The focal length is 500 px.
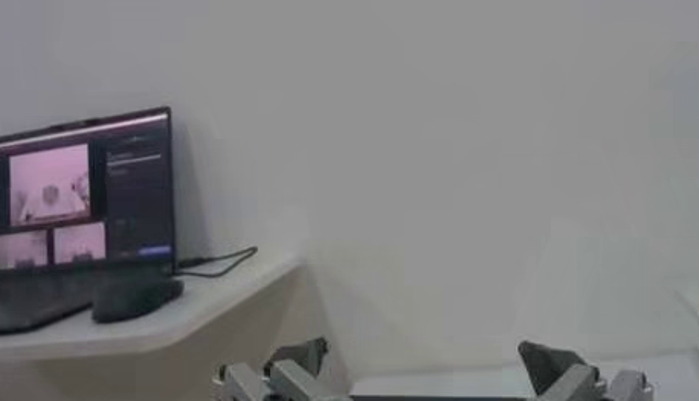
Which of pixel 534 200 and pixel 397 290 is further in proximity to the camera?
pixel 397 290

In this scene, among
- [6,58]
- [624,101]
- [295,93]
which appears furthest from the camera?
[6,58]

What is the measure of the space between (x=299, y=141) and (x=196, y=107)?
186mm

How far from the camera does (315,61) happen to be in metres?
0.78

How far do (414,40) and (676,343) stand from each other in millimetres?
571

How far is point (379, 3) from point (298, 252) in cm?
39.5

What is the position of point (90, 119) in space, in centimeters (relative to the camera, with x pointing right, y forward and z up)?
(-41.3, 86.4, 12.9)

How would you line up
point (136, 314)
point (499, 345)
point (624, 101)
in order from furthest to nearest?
point (499, 345) > point (624, 101) > point (136, 314)

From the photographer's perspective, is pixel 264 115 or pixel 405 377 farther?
pixel 264 115

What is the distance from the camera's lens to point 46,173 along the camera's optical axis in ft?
2.90

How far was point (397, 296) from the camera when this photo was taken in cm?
76.6

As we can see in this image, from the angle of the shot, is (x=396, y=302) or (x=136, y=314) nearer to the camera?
(x=136, y=314)

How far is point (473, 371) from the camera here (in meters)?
0.72

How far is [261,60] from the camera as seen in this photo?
808mm

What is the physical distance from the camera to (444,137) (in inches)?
28.69

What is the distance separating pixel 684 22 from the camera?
0.62 m

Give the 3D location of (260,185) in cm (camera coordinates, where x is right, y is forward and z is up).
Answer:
(-13.9, 82.4, 2.3)

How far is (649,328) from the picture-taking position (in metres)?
0.66

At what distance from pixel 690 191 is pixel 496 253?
27.6 cm

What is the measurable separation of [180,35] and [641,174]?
2.398 feet

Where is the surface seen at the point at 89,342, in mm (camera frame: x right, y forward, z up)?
(-246, 499, -135)

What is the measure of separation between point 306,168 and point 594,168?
0.43m

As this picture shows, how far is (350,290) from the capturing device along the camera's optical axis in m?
0.79
